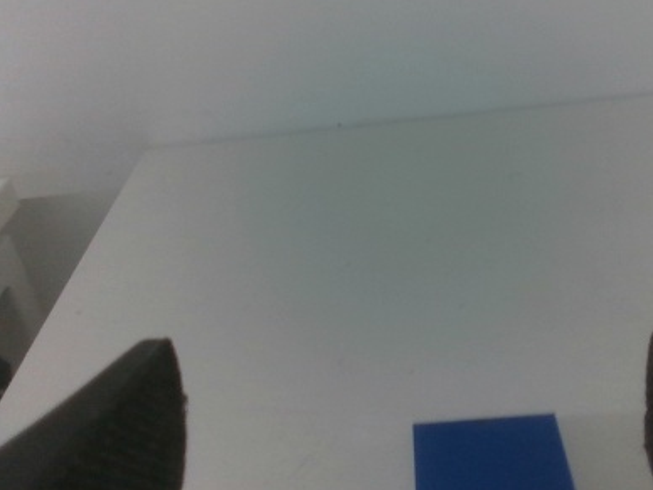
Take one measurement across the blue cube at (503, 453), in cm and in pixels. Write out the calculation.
Actual size: about 5.0 cm
Edge pixels: (414, 453), (564, 453)
Size in pixels = 564 - 414 = 150 px
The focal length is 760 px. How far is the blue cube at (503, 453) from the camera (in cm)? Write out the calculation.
Distance from the camera = focal length * actual size / size in pixels = 760 * 5.0 / 150 = 25.3 cm
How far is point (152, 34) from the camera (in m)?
0.589
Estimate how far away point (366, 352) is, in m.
0.390
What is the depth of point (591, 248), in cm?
44.8
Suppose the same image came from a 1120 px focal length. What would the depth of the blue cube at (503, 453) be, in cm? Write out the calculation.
Distance from the camera = focal length * actual size / size in pixels = 1120 * 5.0 / 150 = 37.3 cm
